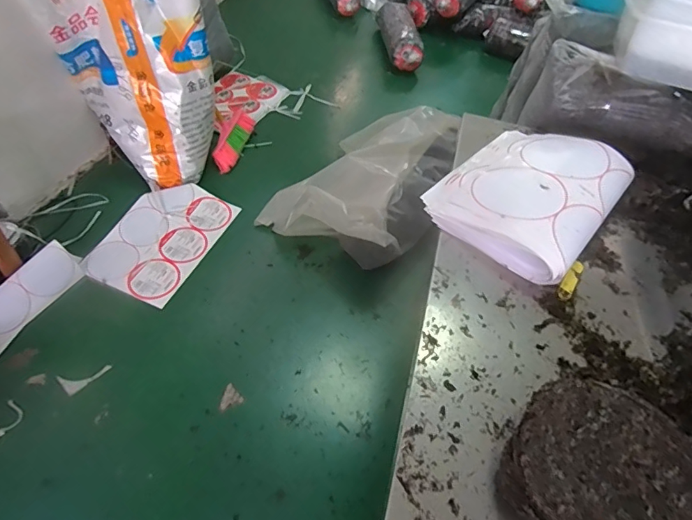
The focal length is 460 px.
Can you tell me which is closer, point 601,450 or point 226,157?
point 601,450

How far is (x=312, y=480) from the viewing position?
1.146 metres

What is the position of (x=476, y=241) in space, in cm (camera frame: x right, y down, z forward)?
(21.8, -3.3, 78.5)

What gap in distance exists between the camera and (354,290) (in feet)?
4.857

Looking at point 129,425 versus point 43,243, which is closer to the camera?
point 129,425

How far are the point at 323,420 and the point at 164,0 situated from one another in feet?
4.175

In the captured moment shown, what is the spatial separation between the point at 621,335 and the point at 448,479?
1.196 feet

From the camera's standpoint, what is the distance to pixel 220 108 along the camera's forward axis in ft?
6.241

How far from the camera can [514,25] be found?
247.9cm

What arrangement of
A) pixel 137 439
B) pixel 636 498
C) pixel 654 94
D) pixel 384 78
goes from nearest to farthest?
pixel 636 498, pixel 654 94, pixel 137 439, pixel 384 78

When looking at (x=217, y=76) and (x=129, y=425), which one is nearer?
(x=129, y=425)

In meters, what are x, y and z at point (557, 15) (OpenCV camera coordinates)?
(0.500, -0.580, 1.077)

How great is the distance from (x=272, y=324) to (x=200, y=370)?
235 millimetres

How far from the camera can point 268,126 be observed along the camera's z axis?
1942 mm

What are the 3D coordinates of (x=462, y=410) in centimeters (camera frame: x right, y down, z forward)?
(14.8, 19.1, 61.9)

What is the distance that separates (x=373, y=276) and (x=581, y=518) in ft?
3.357

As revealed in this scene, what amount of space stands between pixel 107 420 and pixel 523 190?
3.582 ft

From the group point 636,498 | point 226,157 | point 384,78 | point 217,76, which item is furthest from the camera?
point 384,78

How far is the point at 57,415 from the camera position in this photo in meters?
1.162

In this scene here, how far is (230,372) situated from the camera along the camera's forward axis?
4.191 feet

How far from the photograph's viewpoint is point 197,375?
1258mm

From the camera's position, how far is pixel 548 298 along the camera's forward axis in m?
0.746

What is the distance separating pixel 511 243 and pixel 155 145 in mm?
1254
